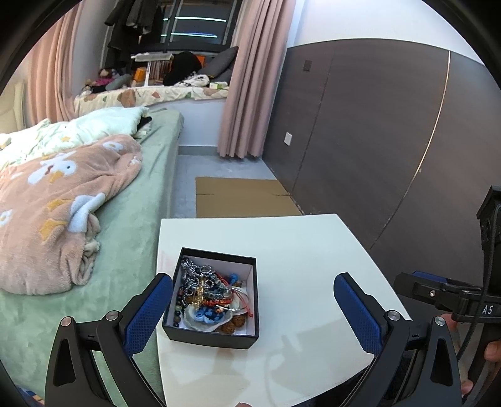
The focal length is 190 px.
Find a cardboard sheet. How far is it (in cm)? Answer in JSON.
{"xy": [219, 197], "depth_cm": 125.3}
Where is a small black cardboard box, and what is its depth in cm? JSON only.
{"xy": [227, 265], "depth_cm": 26.8}
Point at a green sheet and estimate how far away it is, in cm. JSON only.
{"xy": [126, 262], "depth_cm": 27.0}
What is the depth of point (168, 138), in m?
0.783
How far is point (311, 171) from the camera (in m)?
1.156
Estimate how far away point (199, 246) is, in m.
0.334
